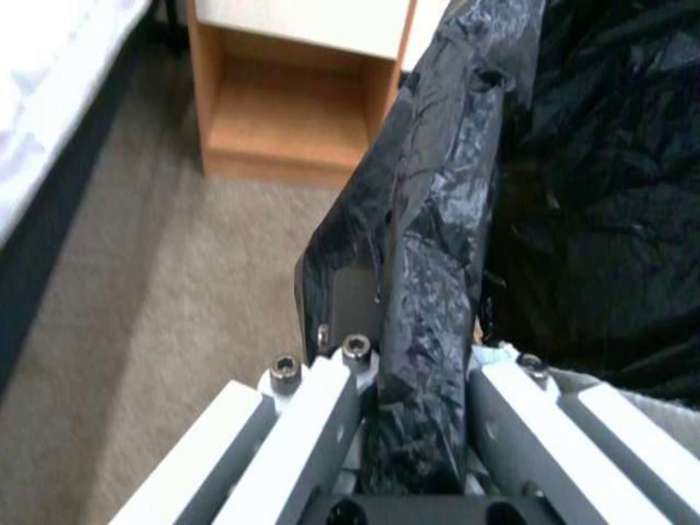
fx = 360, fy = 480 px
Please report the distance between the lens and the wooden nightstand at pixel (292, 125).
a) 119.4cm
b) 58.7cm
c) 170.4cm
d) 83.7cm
d) 83.7cm
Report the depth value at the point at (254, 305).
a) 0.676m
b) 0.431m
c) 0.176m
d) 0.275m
a) 0.676m
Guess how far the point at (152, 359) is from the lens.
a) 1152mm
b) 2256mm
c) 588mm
c) 588mm
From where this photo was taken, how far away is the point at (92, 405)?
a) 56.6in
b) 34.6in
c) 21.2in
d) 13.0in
c) 21.2in
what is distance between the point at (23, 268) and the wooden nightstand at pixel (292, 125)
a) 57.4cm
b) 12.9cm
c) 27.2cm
a) 57.4cm
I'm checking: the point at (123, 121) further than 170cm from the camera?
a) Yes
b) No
b) No
